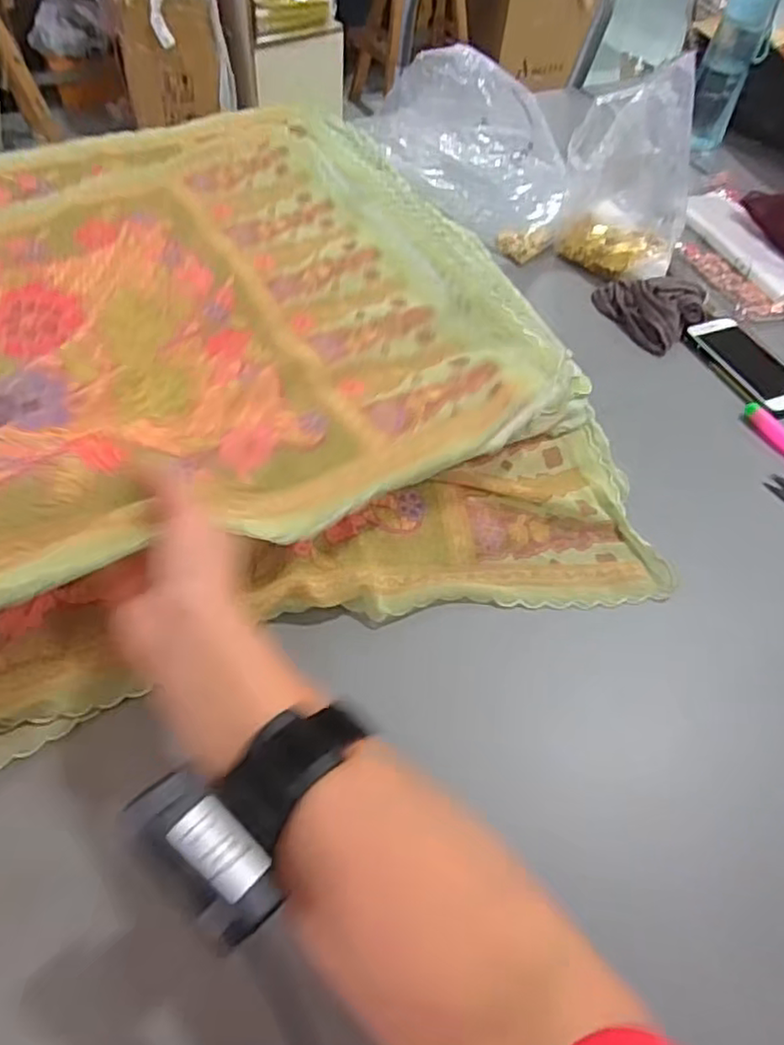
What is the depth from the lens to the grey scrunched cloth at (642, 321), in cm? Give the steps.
Edges: (591, 299), (706, 299)
True size across the line of sight ≈ 12.2 cm
Size in the image = 706 - 591 = 115 px
Focal length ≈ 670 px
Depth = focal length × true size / size in the image = 670 × 12.2 / 115 = 71.1 cm
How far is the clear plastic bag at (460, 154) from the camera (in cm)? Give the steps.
Edges: (397, 74), (558, 220)
True size across the line of sight ≈ 26.7 cm
Size in the image = √((558 - 397)² + (220 - 74)²) = 217 px
Depth = focal length × true size / size in the image = 670 × 26.7 / 217 = 82.4 cm
